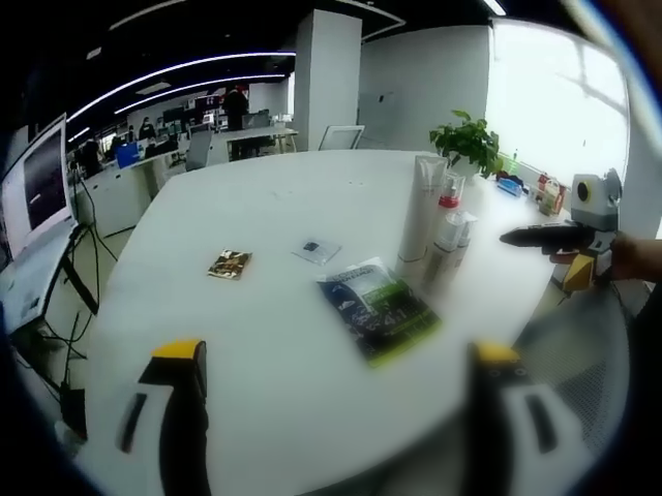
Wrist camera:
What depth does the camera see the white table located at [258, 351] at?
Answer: 22.1 cm
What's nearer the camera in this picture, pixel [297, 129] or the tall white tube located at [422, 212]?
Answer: the tall white tube located at [422, 212]
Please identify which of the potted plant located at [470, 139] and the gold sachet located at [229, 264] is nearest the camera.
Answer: the gold sachet
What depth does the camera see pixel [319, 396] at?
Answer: 18.5 cm
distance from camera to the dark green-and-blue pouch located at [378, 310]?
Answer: 27.6 cm
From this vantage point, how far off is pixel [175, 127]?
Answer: 339.5 cm
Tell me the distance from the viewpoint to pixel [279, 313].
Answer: 26.9 cm
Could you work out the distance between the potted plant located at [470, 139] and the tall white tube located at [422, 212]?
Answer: 81.6 cm
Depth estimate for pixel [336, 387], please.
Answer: 19.3 cm
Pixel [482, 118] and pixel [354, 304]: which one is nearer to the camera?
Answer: pixel [354, 304]
